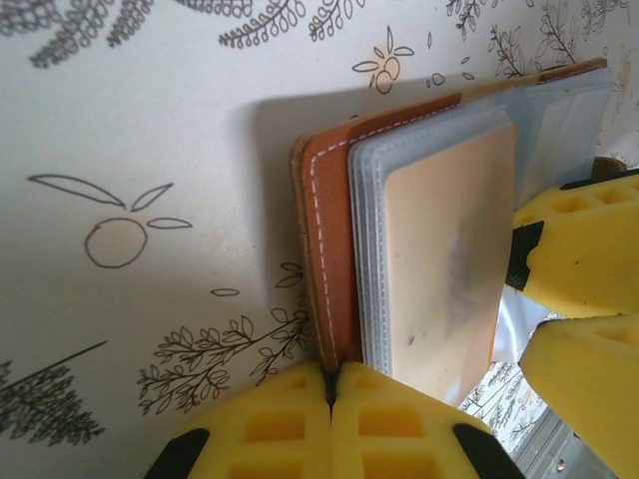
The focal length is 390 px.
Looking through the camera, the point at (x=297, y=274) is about 3.3 in away.
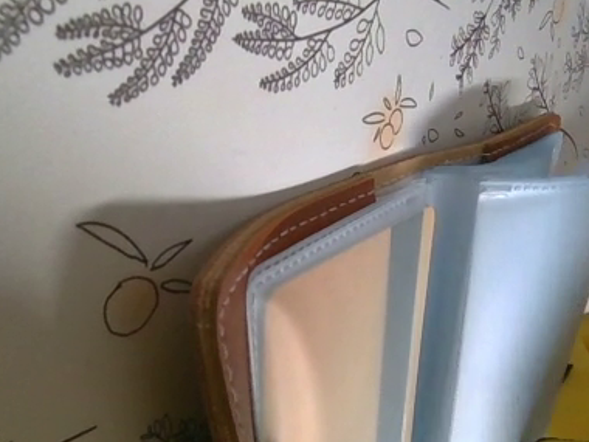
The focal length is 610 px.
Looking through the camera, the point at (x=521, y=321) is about 5.8 in away.
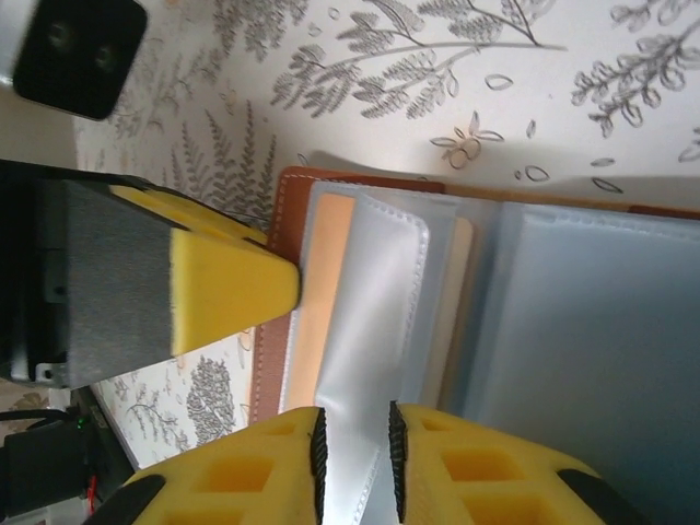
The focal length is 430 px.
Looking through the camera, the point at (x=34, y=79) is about 4.9 in away.
